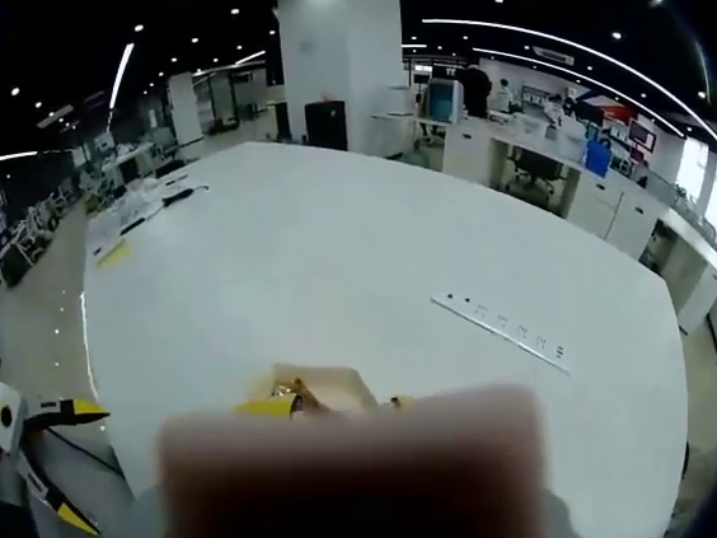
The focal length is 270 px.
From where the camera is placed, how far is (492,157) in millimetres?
1989

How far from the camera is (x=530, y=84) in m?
4.037

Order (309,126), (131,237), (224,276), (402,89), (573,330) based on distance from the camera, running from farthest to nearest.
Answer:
(309,126) → (402,89) → (131,237) → (224,276) → (573,330)

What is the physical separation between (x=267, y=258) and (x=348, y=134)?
2.398 metres

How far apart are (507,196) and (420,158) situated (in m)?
1.795

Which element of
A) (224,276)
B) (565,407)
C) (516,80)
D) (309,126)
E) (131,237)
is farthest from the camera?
(516,80)

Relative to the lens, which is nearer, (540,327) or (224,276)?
(540,327)

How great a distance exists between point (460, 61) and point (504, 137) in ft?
12.853

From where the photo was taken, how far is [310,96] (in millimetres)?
2446

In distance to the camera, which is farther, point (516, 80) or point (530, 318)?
point (516, 80)

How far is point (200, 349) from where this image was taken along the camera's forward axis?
369 mm

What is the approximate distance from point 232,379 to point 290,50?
3.252 metres

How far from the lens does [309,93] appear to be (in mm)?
2436

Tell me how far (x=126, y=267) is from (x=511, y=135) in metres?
2.458

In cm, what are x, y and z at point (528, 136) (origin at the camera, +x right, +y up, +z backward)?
(129.3, 101.3, -157.2)

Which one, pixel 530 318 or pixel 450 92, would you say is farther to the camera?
pixel 450 92

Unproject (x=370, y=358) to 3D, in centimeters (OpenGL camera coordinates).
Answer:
(1.7, -12.5, -36.4)

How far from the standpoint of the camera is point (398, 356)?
14.37 inches

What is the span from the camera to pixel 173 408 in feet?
0.924

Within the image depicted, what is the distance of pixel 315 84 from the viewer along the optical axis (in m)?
2.332

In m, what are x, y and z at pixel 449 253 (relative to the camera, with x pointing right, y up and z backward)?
(0.192, 0.033, -0.547)

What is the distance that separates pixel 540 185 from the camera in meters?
2.760

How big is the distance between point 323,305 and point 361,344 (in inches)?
3.92
